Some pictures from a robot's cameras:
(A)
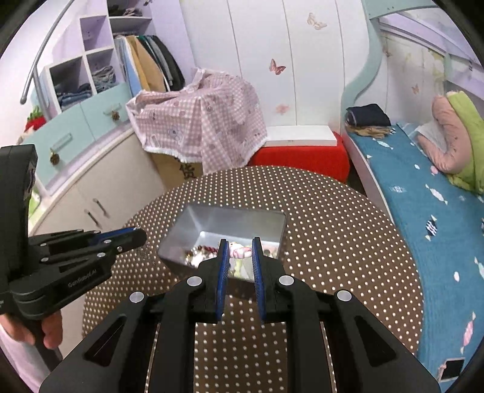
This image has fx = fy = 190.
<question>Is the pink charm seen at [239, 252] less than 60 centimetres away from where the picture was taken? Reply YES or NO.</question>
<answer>YES</answer>
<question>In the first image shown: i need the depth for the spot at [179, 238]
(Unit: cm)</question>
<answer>25.6 centimetres</answer>
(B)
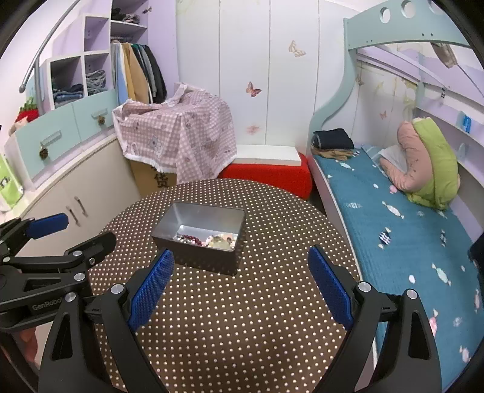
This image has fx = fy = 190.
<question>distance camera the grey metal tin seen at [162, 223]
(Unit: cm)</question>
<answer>32.3 centimetres</answer>
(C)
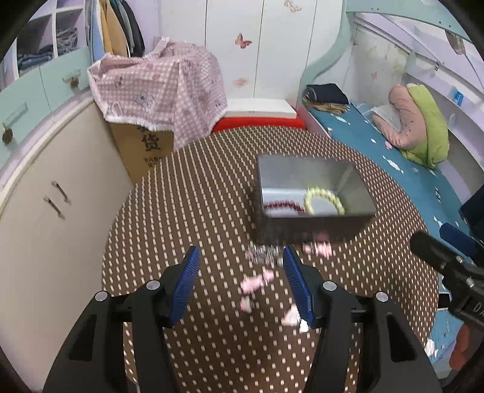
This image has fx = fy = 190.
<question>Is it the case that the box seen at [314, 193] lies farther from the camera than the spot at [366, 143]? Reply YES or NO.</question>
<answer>NO</answer>
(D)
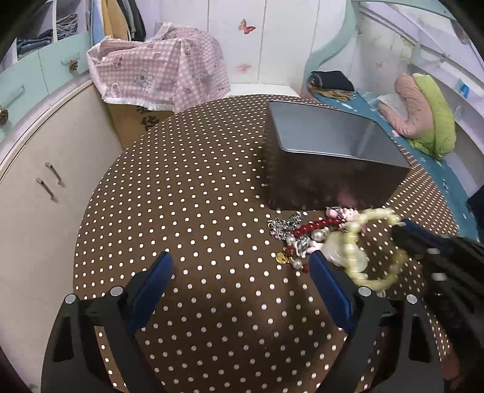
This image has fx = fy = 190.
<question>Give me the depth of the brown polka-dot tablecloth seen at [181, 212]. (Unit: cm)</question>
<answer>17.4 centimetres</answer>
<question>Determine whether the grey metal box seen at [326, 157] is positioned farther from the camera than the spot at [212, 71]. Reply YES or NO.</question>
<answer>NO</answer>
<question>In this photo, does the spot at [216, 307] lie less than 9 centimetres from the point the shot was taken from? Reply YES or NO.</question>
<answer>NO</answer>
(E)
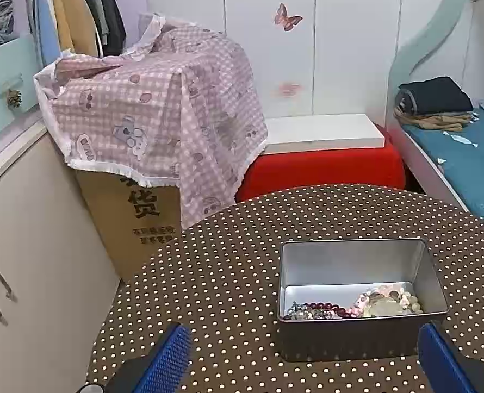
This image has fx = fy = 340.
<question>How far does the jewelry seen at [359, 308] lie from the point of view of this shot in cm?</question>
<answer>31.1 centimetres</answer>
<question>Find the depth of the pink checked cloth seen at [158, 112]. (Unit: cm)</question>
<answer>85.7 centimetres</answer>
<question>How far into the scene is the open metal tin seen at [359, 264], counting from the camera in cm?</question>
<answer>32.5 centimetres</answer>
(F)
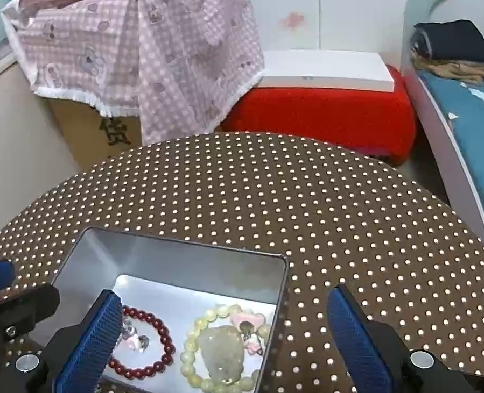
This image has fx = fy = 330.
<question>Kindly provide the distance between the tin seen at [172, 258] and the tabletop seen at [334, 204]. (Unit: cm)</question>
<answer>16.1 centimetres</answer>
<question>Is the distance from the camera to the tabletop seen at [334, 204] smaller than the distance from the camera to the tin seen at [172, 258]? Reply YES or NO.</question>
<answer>NO</answer>
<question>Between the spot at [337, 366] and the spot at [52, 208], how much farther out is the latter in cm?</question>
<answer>14.7 centimetres</answer>
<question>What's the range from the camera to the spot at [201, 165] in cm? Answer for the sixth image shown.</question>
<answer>36.5 centimetres</answer>
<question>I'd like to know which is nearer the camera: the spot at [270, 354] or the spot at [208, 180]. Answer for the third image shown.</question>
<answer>The spot at [270, 354]</answer>
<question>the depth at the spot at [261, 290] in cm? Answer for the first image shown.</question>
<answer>7.4 centimetres</answer>
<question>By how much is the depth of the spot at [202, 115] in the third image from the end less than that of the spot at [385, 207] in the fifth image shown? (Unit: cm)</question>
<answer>16.5 centimetres</answer>
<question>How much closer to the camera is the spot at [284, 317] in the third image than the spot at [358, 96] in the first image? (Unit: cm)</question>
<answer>91.7 centimetres</answer>
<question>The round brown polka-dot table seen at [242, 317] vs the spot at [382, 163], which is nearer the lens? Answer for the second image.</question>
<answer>The round brown polka-dot table seen at [242, 317]</answer>
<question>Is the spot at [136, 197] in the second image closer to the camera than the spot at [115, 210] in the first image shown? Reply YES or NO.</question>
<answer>NO</answer>
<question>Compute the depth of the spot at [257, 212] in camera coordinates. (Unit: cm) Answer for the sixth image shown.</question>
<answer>30.7 centimetres</answer>
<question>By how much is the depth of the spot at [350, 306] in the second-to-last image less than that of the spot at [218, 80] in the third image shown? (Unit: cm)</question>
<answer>80.0 centimetres</answer>
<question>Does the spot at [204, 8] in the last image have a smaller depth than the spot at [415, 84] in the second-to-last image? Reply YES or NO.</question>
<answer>YES</answer>
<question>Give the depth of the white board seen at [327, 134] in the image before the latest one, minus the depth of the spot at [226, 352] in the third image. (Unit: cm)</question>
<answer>131.3 centimetres</answer>
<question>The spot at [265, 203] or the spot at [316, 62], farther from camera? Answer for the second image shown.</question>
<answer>The spot at [316, 62]</answer>
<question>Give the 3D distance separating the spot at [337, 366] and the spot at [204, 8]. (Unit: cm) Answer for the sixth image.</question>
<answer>106.0 centimetres</answer>
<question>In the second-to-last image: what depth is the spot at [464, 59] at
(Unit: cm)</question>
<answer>137.8 centimetres</answer>
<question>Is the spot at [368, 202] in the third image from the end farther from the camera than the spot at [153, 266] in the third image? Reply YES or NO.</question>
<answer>NO</answer>
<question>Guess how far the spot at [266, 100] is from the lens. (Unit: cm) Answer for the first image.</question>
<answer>135.1 centimetres</answer>
